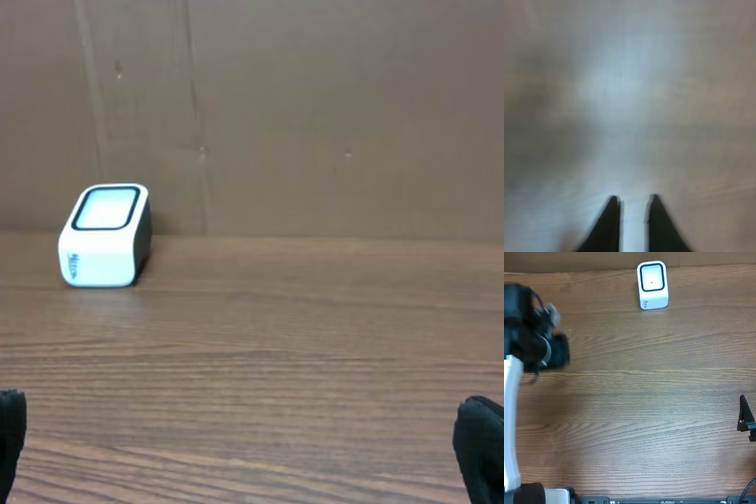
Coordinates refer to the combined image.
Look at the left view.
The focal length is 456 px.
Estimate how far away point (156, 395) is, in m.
0.36
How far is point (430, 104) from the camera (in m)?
0.53
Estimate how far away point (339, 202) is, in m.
0.59
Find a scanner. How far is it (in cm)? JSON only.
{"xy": [106, 236], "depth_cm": 50.9}
